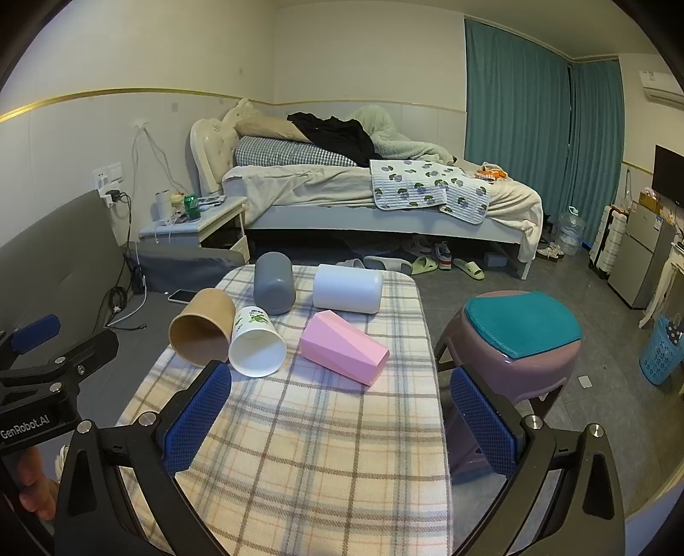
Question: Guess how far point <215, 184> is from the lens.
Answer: Looks like 1.408 m.

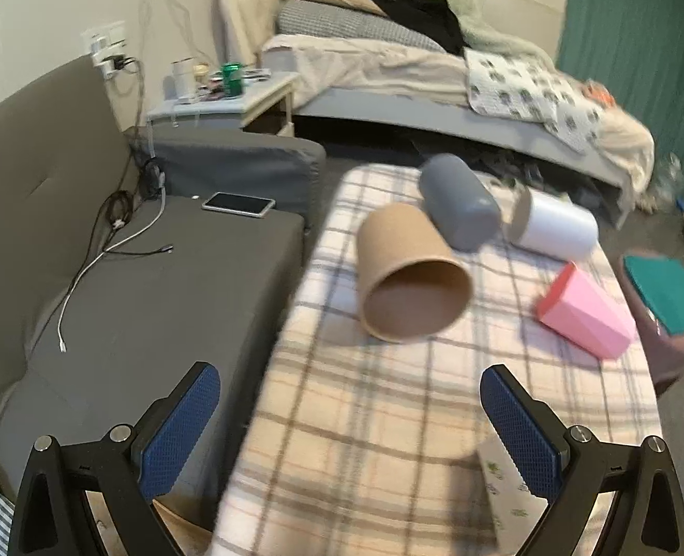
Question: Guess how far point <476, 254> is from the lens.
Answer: Looks like 0.334 m.

